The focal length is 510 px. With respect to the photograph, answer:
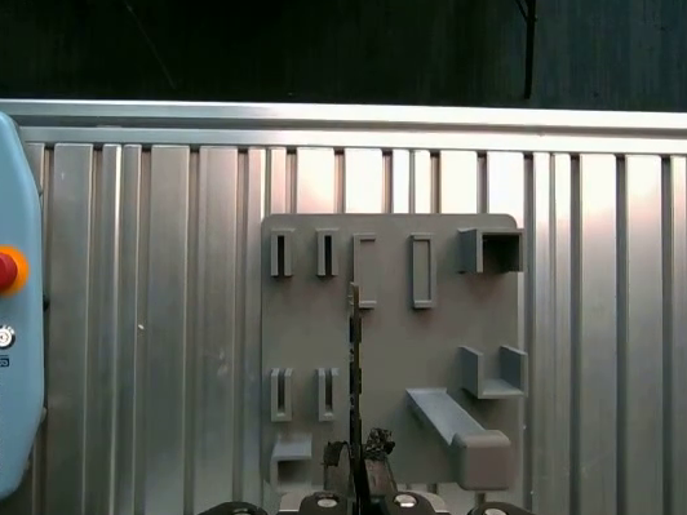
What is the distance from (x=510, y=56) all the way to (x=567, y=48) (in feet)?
0.51

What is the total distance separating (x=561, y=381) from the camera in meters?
0.43

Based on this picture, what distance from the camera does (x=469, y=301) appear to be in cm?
42.0

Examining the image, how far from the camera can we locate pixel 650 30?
1.32m

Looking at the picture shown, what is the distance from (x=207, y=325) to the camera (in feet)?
1.34

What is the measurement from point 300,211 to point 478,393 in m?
0.20

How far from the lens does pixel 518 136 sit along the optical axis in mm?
432

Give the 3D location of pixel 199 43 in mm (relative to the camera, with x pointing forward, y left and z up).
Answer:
(1211, 348, 518)

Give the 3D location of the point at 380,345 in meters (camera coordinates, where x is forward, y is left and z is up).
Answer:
(0.414, -0.029, -0.070)

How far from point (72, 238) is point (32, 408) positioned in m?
0.13

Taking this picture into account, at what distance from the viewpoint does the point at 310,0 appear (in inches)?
48.66

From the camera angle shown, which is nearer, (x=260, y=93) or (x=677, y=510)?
(x=677, y=510)

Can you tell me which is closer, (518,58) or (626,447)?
(626,447)

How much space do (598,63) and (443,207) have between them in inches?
44.69

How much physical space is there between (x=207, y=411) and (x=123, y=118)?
9.76 inches

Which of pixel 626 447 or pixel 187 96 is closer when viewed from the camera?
pixel 626 447

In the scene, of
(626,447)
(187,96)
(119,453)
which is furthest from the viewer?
(187,96)

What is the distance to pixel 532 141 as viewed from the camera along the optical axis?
433mm

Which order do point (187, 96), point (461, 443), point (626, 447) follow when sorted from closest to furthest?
point (461, 443)
point (626, 447)
point (187, 96)

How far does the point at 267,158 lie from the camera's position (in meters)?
0.42

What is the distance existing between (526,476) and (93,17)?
1.32 meters

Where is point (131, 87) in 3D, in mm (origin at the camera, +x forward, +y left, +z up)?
(1199, 511, 410)

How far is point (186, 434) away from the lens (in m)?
0.41
